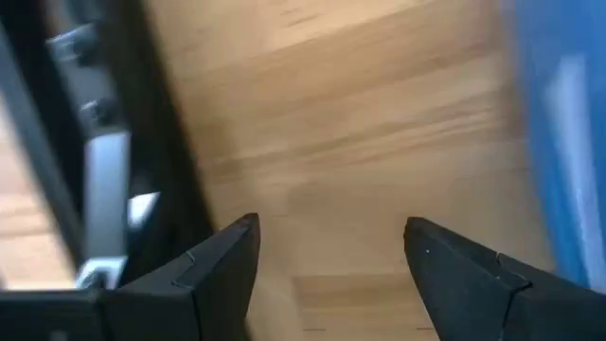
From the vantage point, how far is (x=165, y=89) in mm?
136

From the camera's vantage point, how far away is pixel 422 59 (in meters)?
0.108

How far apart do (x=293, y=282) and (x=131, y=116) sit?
108 mm

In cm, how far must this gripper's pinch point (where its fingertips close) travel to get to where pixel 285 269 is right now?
6.0

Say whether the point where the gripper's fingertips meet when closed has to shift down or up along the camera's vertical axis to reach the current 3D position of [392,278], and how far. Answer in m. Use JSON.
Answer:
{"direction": "down", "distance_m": 0.027}

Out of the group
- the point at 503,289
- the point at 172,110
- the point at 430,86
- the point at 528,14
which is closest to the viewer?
the point at 503,289

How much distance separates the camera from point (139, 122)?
0.124 metres

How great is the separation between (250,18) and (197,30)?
27 mm

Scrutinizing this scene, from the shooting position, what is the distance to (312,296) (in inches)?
6.13

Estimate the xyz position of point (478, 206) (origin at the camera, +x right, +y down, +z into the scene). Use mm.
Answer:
(67, 13, 117)

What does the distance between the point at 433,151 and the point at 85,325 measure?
0.113m

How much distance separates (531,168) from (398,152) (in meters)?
0.045

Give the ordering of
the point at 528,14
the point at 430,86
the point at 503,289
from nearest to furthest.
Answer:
the point at 503,289, the point at 528,14, the point at 430,86

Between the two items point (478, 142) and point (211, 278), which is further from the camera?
point (478, 142)

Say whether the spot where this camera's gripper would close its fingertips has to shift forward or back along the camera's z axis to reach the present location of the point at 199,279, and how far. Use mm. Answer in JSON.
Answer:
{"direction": "back", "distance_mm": 49}

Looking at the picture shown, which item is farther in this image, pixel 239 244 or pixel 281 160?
pixel 281 160

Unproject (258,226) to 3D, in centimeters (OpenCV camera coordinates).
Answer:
(-1.6, 1.7, 10.2)

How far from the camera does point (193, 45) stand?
139 mm

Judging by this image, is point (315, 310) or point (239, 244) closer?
point (239, 244)

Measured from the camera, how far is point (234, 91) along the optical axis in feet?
0.455

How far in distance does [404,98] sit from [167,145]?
0.101 meters

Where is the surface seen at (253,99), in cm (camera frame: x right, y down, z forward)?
(-2.3, -3.3, 13.6)

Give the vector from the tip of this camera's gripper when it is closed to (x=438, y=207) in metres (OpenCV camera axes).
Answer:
(0.043, -0.006, 0.012)

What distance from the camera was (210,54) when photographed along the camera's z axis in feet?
0.451

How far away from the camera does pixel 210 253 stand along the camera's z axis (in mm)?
73

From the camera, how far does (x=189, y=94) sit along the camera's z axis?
148mm

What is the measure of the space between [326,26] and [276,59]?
0.024 meters
